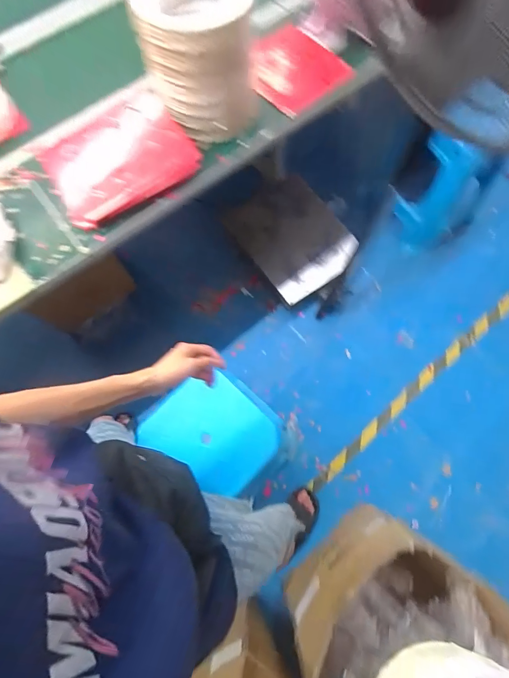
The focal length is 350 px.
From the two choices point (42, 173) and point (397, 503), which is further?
point (397, 503)

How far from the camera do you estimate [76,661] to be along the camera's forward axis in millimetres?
205

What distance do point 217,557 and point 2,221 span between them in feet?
2.461

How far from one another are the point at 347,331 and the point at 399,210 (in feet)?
1.709

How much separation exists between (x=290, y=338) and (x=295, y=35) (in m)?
0.960

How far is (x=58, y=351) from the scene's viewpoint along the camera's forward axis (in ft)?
4.093

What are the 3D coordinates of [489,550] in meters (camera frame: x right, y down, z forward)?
(0.750, 0.677, 1.132)

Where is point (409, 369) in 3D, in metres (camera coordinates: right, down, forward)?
(0.595, 0.119, 1.363)

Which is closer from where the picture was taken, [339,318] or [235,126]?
[235,126]

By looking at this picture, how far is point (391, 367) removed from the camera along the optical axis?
1372 millimetres

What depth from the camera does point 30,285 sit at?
701mm

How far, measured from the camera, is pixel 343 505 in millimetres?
1292

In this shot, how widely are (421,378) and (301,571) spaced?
0.802 metres

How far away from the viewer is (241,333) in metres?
1.482

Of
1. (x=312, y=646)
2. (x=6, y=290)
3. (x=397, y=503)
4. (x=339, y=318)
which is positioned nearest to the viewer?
(x=6, y=290)

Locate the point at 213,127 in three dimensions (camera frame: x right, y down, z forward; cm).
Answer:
(-8.6, -44.6, 74.7)

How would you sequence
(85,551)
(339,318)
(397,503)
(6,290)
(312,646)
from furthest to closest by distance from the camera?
(339,318) > (397,503) > (312,646) > (6,290) > (85,551)

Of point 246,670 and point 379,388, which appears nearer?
point 246,670

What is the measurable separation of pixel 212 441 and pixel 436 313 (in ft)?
3.331

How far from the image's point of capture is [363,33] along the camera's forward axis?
85.6cm

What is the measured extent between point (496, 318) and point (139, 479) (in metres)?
1.584

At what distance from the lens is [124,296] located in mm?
1414

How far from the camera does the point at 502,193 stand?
1.448 m
